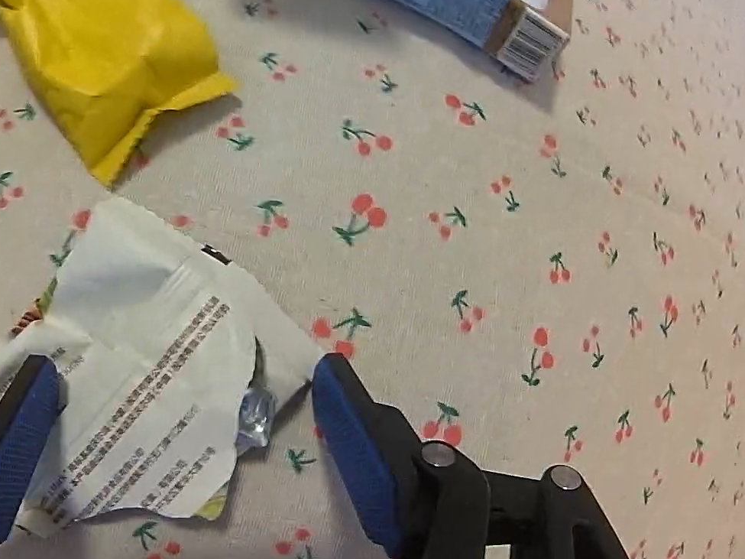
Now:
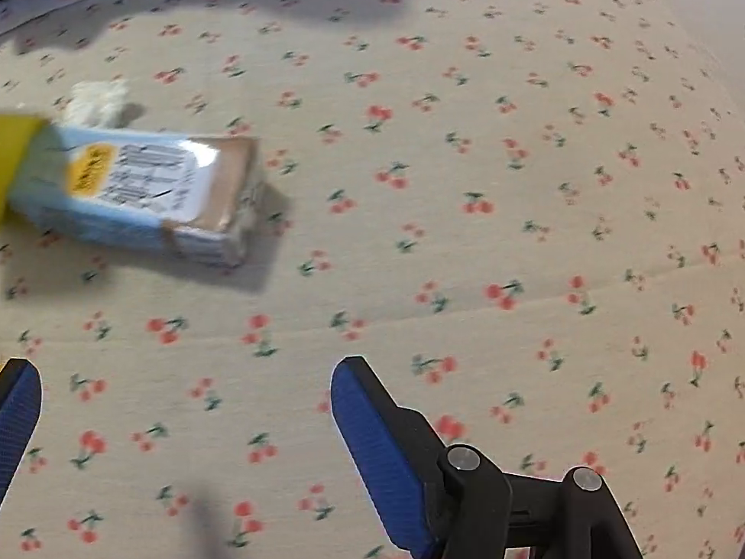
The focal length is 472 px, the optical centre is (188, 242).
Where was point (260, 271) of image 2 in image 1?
[548, 98]
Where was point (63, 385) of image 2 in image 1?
[331, 128]
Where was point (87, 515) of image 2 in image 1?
[349, 314]
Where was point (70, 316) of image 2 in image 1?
[340, 56]
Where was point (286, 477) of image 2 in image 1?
[574, 309]
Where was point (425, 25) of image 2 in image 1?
out of view
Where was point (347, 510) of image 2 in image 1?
[613, 362]
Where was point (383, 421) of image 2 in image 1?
on the gripper
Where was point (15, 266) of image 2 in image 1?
out of view
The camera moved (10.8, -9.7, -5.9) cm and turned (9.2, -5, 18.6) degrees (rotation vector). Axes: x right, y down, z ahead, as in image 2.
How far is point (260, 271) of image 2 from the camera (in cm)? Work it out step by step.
Match in image 1: (548, 98)
Lens distortion: too large to triangulate
Estimated depth ≈ 20.8 cm
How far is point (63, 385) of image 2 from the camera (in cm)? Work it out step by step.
Match in image 1: (331, 128)
Lens distortion: too large to triangulate
Estimated depth ≈ 21.0 cm
